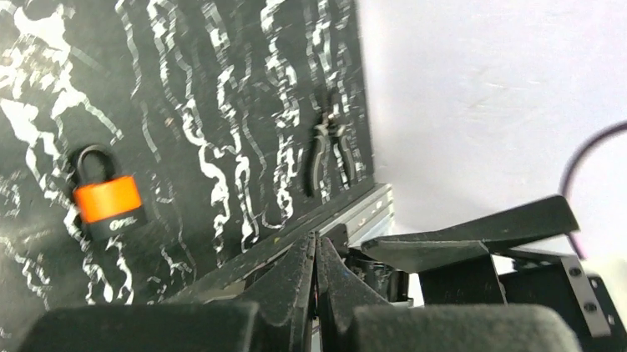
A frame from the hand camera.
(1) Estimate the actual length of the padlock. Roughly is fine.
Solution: about 71 mm
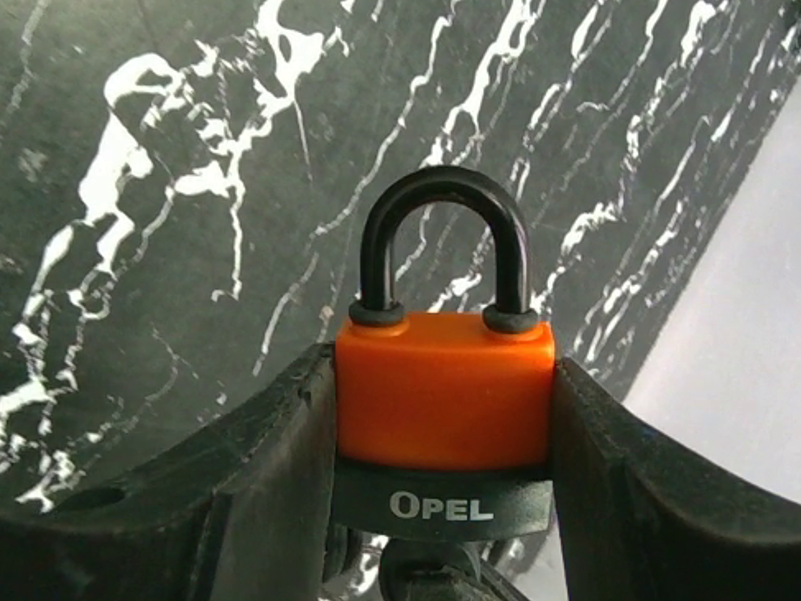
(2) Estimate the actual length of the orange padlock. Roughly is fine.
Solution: about 71 mm
